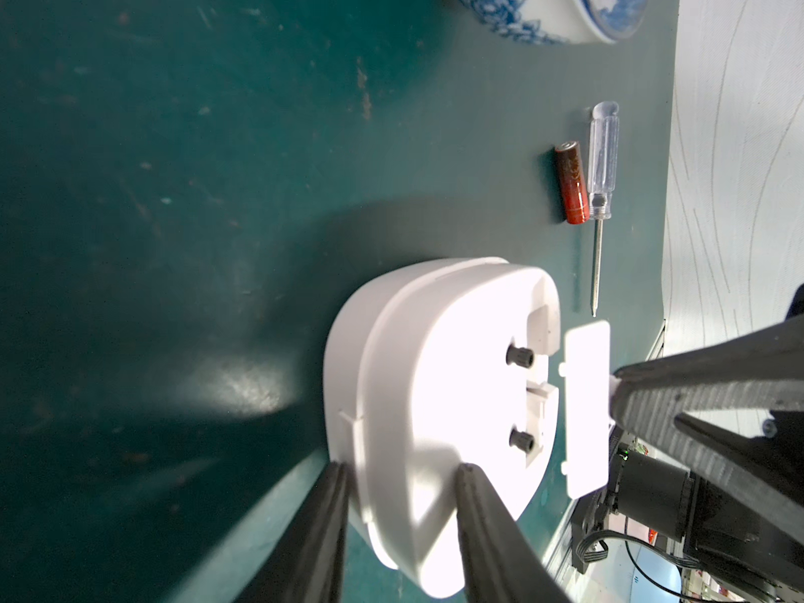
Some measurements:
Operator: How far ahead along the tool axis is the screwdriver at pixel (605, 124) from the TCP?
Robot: Roughly 19.8 cm.
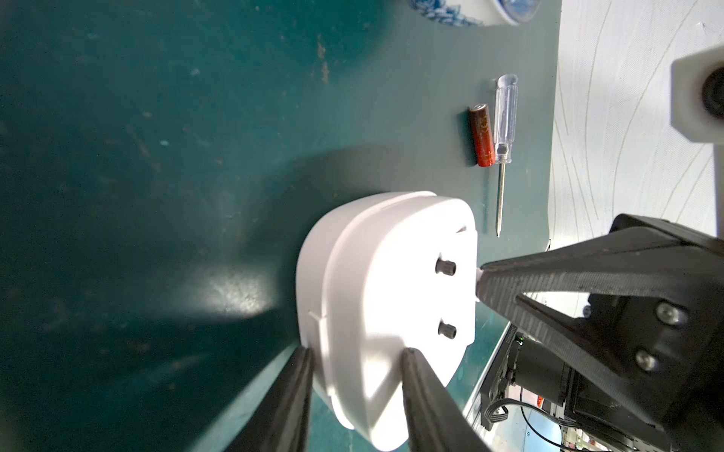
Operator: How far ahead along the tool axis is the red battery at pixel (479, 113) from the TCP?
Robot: Roughly 14.3 cm.
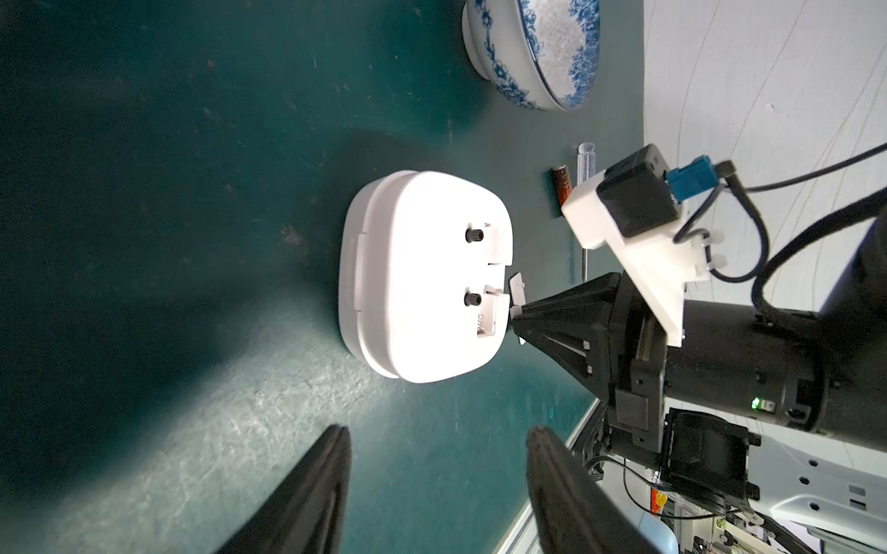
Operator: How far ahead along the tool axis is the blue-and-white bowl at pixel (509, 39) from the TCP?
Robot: Roughly 11.9 cm.
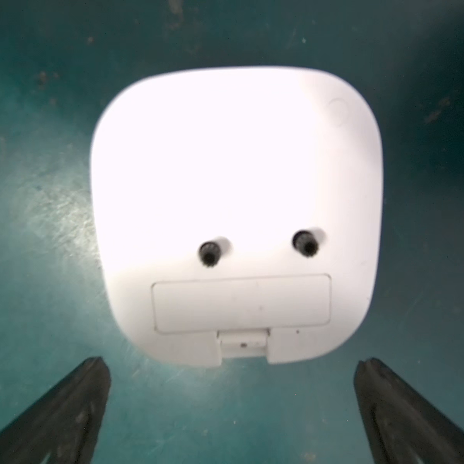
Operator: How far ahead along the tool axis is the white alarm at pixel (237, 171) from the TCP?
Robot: Roughly 1.8 cm.
